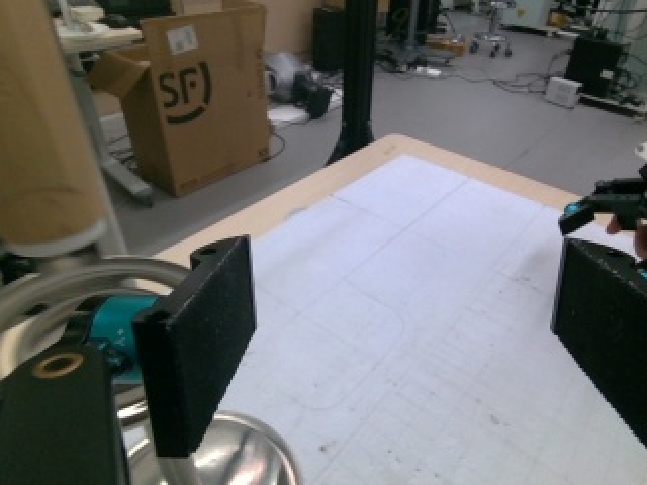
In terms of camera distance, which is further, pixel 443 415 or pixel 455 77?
pixel 455 77

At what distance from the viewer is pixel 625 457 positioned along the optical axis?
32.9cm

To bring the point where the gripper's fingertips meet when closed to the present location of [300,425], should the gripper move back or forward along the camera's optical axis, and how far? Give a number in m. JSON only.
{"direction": "forward", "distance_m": 0.245}

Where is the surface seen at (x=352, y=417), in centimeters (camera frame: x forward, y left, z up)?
(36.3, -2.5, -14.5)

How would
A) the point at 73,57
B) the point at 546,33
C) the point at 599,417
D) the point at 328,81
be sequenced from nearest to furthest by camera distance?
the point at 599,417
the point at 73,57
the point at 328,81
the point at 546,33

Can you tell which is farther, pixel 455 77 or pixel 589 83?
pixel 455 77

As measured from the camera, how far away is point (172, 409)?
2.75 inches

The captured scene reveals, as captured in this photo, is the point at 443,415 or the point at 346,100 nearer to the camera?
the point at 443,415

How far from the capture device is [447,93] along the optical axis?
3.119 m

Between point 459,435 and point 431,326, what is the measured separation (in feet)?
0.387

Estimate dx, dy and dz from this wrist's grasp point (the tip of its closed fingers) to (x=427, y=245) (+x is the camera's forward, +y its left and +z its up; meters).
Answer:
(0.440, -0.114, 0.004)

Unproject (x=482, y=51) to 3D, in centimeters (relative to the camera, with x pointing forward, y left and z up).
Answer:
(411.7, -154.0, 185.3)

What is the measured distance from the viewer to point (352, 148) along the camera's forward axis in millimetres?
1693

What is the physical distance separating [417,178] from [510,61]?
3.843 meters

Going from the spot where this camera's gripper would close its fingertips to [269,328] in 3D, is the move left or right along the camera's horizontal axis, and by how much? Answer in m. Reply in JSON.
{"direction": "left", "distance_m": 0.072}

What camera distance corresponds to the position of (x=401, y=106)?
9.492 ft

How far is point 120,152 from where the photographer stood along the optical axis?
2.115m

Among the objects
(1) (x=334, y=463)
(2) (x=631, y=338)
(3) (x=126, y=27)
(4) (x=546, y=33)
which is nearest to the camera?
(2) (x=631, y=338)

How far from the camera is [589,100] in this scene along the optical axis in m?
3.015

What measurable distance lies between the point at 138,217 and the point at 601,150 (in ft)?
8.090

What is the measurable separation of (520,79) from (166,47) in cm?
289.8

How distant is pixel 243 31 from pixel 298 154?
2.077 feet

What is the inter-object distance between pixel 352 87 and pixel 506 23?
390.6 cm

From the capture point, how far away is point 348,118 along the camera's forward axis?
1.631 metres

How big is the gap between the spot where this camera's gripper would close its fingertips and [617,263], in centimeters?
4.9

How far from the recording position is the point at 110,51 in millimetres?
1645

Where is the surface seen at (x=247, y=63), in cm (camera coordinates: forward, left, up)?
(184.9, 31.0, 74.2)
